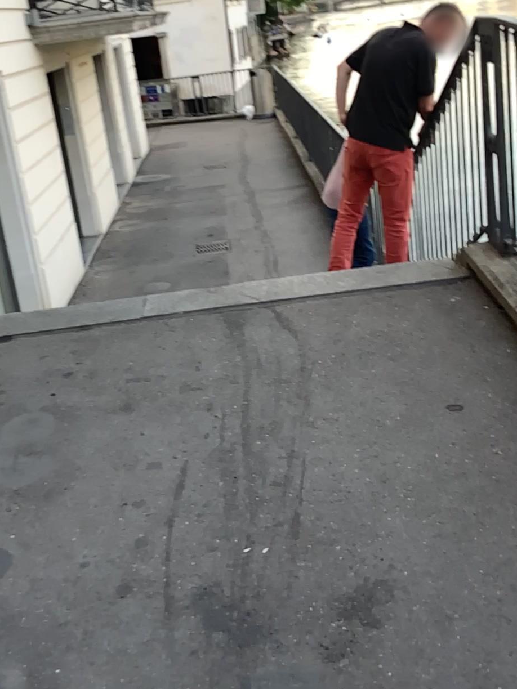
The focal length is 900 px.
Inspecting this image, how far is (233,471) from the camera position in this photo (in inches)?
111

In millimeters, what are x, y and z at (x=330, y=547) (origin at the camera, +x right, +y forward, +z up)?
(192, 2445, -538)

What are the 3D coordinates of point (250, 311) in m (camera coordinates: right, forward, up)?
(-0.04, 4.06, 0.15)

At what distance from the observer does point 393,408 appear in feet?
10.1

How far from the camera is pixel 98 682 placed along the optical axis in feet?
6.85

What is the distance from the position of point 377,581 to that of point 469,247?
2112 mm

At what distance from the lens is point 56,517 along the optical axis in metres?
2.69

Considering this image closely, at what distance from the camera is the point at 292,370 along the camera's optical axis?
343cm

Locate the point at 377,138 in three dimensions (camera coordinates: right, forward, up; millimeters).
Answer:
(658, 4891, 1143)

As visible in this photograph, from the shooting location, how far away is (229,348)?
12.1ft

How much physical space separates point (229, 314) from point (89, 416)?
1003mm

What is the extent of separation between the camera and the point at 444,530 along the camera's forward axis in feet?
8.07

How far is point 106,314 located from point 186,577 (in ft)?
6.61

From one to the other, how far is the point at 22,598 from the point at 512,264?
7.55 ft

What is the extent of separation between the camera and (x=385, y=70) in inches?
188

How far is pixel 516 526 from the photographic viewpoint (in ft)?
8.03
